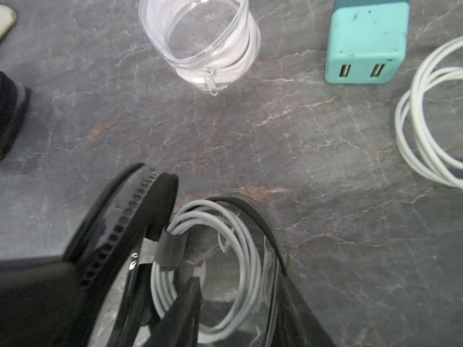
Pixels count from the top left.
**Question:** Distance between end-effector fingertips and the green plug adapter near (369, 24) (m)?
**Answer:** 0.156 metres

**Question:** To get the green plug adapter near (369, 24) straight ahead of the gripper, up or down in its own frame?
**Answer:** up

